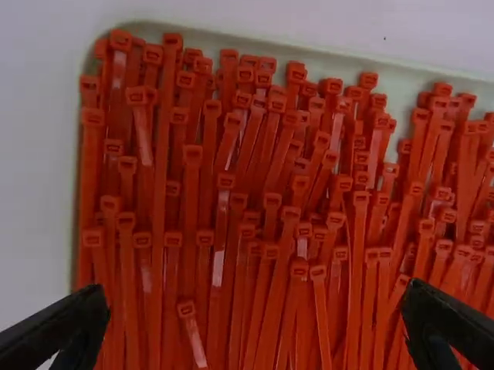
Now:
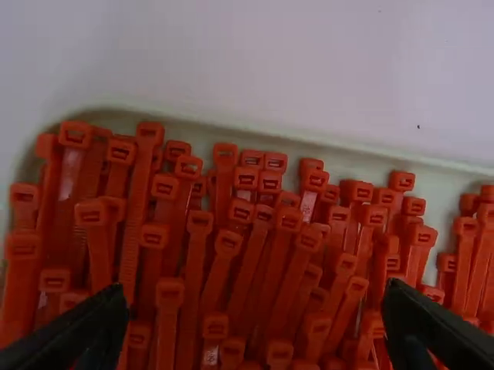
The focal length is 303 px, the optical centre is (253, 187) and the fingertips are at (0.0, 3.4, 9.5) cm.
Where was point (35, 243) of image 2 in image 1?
[101, 115]
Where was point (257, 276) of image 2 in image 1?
[255, 148]
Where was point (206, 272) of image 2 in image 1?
[218, 142]
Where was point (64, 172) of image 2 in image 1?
[115, 68]
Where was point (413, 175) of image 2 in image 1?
[376, 74]
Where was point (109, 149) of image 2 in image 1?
[145, 53]
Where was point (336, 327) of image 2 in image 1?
[315, 188]
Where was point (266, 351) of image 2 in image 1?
[262, 198]
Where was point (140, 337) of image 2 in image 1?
[174, 188]
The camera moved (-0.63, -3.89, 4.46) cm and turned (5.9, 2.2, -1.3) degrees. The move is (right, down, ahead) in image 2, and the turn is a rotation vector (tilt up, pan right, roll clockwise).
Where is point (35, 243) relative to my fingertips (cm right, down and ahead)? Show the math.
Match in image 1: (101, 115)
Lens distortion: small
Corrected for the turn = (101, 115) rotated by (-5.9, -2.2, 1.3) degrees = (91, 143)
Parallax in y = 143 - 243 = -100 px
Pixels from centre = 143 - 187 = -44 px
Depth = (focal length × move down - pixels from centre × move ahead) / parallax = (303 × (-3.89) - (-44) × 4.46) / (-100) = (-1178.67 - (-196.24)) / (-100) = -982.43 / (-100) = 9.8 cm
Right of the camera = (x - centre x) × depth / focal length = (35 - 253) × 9.8 / 303 = -7.1 cm
Down from the camera = (y - centre y) × depth / focal length = (243 - 187) × 9.8 / 303 = 1.8 cm
Offset = (right, down, depth) - fingertips = (-7.1, 1.8, 9.8) - (0.0, 3.4, 9.5) = (-7.1, -1.6, 0.3) cm
Between the fingers? no
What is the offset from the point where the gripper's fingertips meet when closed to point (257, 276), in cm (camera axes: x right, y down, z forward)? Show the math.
Match in image 1: (255, 148)
Lens distortion: small
Corrected for the turn = (255, 148) rotated by (-5.9, -2.2, 1.3) degrees = (244, 179)
Parallax in y = 179 - 276 = -97 px
Pixels from centre = 179 - 187 = -8 px
Depth = (focal length × move down - pixels from centre × move ahead) / parallax = (303 × (-3.89) - (-8) × 4.46) / (-97) = (-1178.67 - (-35.68)) / (-97) = -1142.99 / (-97) = 11.8 cm
Right of the camera = (x - centre x) × depth / focal length = (257 - 253) × 11.8 / 303 = 0.2 cm
Down from the camera = (y - centre y) × depth / focal length = (276 - 187) × 11.8 / 303 = 3.5 cm
Offset = (right, down, depth) - fingertips = (0.2, 3.5, 11.8) - (0.0, 3.4, 9.5) = (0.2, 0.1, 2.3) cm
Between the fingers? no
